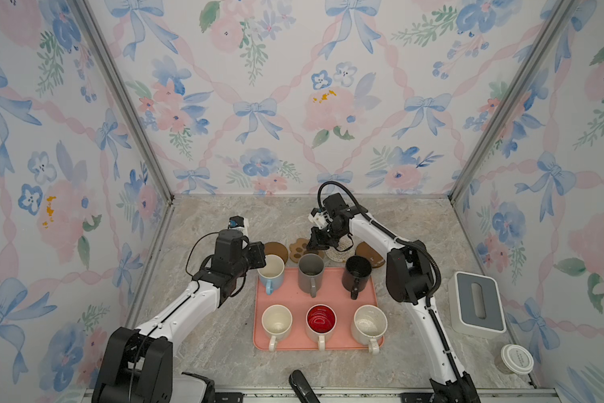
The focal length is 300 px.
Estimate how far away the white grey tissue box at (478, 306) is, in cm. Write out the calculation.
Edge pixels: (478, 274), (478, 337)
Real span: about 19.3 cm
Apparent span = 337 - 274 = 63 px
Depth = focal length * real span / apparent span = 300 * 19.3 / 63 = 91.9 cm
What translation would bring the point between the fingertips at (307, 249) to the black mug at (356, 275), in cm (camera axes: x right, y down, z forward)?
15.4, 7.5, -9.0
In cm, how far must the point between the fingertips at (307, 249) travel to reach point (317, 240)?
10.9
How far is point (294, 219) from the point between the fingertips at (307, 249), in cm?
15.4
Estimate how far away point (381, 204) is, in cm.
120.8
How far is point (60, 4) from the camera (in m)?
0.694
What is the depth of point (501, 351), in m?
0.786
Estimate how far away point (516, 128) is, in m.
0.934
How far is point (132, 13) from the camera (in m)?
0.771
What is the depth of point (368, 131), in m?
1.043
